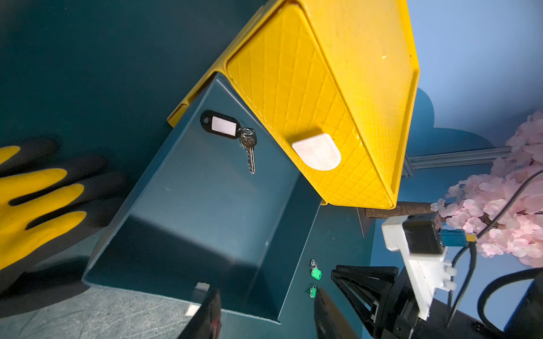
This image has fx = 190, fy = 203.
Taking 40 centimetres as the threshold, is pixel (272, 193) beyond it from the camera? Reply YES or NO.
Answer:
NO
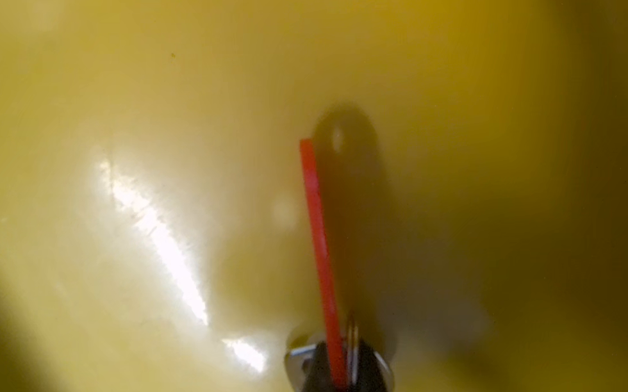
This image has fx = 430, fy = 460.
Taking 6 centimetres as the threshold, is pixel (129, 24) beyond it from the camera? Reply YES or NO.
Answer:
YES
